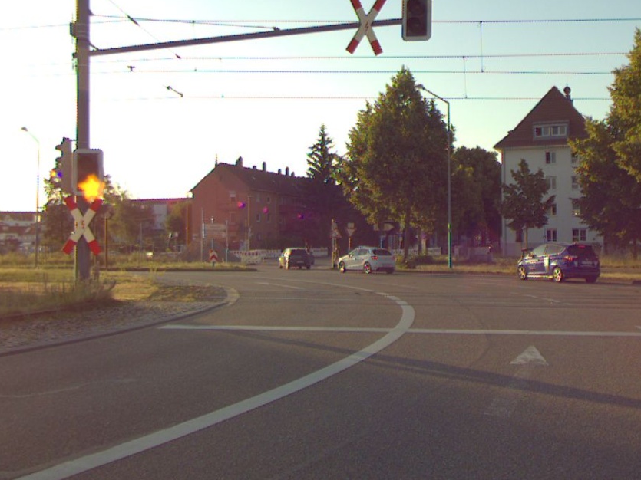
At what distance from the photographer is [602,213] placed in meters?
43.6

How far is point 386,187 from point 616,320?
38421 millimetres

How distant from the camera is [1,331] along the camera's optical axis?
10.7 m

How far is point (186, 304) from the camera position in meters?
15.2

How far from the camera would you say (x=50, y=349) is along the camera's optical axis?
9.64m

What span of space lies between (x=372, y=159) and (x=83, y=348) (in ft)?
125

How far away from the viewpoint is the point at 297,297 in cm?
1740

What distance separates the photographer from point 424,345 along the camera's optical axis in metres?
9.92

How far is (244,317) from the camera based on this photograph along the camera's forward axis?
13.1m

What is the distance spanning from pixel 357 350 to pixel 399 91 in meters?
40.0

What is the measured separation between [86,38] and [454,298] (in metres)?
9.96

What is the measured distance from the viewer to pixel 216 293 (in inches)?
704

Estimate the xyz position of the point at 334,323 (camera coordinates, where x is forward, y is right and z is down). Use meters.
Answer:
(12.29, 0.24, 1.29)

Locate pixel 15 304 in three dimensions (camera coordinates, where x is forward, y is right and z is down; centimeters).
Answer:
(1304, -508, 104)

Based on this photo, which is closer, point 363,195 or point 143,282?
point 143,282

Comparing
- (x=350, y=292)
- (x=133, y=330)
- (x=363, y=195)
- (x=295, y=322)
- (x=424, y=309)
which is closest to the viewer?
(x=133, y=330)

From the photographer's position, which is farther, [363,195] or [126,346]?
[363,195]

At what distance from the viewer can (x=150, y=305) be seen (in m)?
14.6

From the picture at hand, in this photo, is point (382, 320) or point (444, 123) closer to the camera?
point (382, 320)

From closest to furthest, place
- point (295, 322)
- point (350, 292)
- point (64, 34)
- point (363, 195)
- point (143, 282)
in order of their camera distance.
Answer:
point (295, 322) → point (64, 34) → point (350, 292) → point (143, 282) → point (363, 195)

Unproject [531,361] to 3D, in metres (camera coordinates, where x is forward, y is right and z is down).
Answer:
(8.73, 2.48, 1.37)

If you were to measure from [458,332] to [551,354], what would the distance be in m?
2.21

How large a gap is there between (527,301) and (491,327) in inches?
201
